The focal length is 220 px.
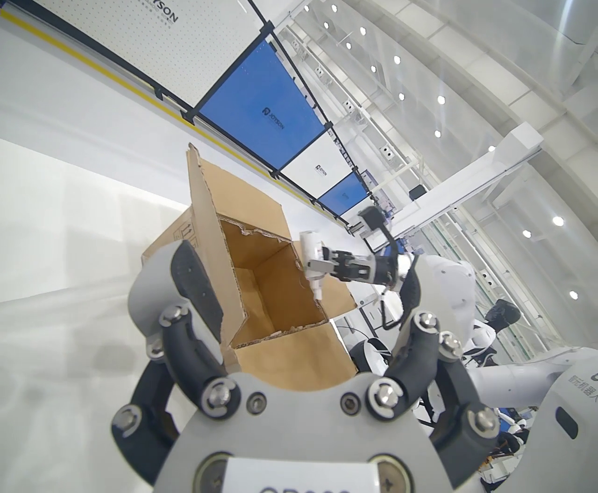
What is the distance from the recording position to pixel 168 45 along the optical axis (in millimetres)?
1656

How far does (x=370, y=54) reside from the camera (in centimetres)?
571.6

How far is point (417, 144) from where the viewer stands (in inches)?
232.74

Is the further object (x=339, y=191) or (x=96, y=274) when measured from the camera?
(x=339, y=191)

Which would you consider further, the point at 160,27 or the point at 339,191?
the point at 339,191

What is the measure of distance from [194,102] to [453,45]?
5659 mm

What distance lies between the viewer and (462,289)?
36.3 cm

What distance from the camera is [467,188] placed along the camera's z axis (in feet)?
14.818

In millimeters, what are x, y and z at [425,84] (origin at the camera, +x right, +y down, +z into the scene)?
(3005, -3973, 5223)

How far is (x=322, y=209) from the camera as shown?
15.366ft

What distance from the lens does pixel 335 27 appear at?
5.979 metres

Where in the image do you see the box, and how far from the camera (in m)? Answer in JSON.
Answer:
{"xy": [260, 262], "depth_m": 0.644}

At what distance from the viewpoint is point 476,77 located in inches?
165.75

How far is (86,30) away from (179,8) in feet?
2.210

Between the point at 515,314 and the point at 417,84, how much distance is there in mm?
6073

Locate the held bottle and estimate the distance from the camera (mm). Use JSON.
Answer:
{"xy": [310, 246], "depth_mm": 429}

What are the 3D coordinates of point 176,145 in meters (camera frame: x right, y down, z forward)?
(-1.059, -0.854, 1.837)

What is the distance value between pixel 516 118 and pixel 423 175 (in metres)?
2.263

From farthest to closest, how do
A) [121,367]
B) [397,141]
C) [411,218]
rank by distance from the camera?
[397,141] → [411,218] → [121,367]
